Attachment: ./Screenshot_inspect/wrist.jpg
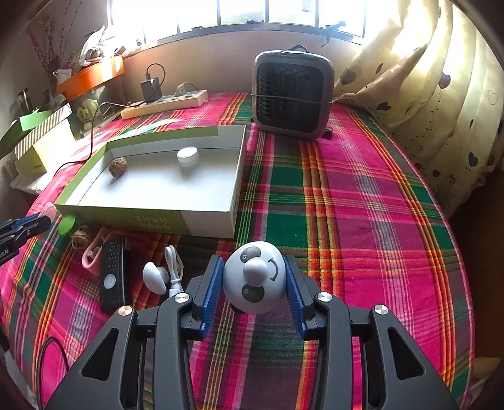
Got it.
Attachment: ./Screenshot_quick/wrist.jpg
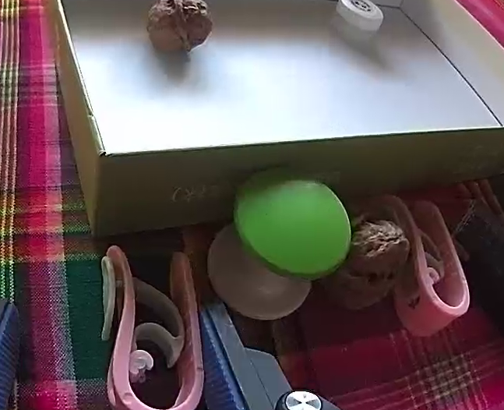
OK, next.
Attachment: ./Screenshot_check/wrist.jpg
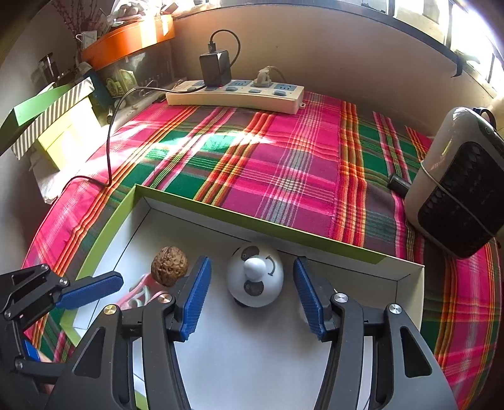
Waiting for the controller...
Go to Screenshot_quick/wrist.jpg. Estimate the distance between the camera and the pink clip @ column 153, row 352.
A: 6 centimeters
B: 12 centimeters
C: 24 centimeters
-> B
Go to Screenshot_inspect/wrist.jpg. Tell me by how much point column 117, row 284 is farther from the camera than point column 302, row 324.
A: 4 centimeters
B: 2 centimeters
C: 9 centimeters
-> A
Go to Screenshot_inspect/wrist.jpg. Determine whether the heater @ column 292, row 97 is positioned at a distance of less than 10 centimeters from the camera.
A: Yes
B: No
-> B
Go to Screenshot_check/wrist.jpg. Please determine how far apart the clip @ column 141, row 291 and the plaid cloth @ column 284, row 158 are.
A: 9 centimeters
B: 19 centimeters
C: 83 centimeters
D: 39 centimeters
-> B
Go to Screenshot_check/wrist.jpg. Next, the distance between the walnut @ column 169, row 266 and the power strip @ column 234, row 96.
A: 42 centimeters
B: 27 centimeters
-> B
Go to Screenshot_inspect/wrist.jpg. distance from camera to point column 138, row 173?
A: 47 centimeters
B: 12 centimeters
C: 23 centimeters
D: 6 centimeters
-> C
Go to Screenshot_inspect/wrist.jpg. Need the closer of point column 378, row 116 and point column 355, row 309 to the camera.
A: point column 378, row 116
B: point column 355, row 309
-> B
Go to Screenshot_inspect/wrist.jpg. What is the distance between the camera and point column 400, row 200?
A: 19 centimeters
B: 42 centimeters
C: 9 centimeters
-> A
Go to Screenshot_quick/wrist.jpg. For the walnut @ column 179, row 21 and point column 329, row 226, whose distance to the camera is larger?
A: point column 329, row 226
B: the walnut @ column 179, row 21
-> B
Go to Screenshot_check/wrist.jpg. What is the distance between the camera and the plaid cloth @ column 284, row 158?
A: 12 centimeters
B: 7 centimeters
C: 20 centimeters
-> C
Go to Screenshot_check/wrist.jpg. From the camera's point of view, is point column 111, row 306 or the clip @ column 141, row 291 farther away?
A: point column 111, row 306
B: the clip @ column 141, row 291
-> B
